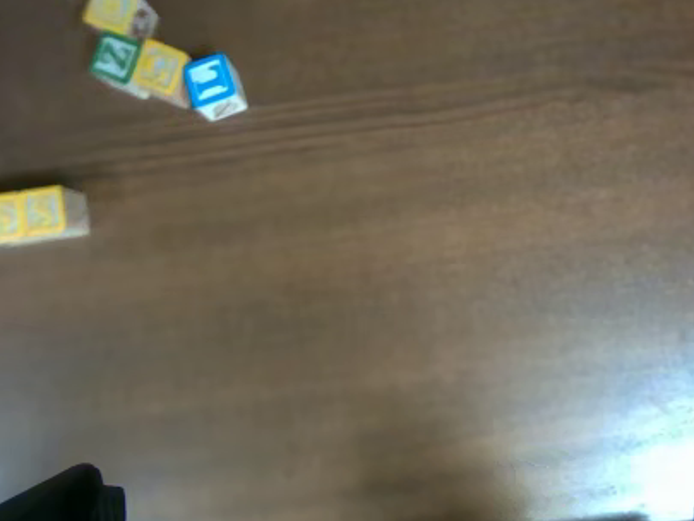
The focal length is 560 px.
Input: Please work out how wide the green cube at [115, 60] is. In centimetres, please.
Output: 3.1 centimetres.
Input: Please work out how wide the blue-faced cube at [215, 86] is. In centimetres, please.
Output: 3.7 centimetres.
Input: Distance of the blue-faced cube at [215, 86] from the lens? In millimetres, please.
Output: 378 millimetres.
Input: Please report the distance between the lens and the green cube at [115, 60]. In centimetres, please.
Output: 38.1 centimetres.
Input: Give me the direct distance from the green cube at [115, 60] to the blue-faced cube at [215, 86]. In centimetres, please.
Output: 7.2 centimetres.
